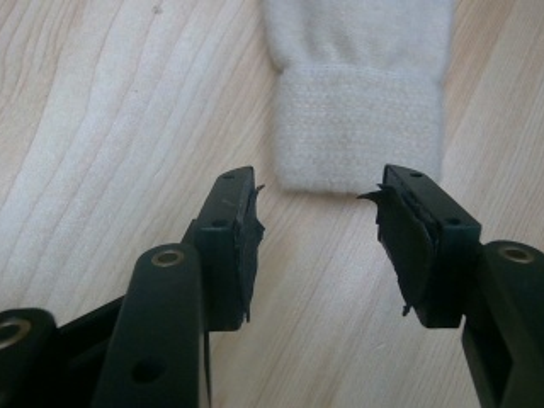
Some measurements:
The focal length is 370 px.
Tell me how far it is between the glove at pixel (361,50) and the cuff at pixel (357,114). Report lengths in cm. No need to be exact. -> 3 cm
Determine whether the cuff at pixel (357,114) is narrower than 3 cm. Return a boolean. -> false
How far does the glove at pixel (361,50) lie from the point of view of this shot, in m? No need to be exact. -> It's about 0.16 m away.
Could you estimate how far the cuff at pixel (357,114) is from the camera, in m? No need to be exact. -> Looks like 0.15 m.
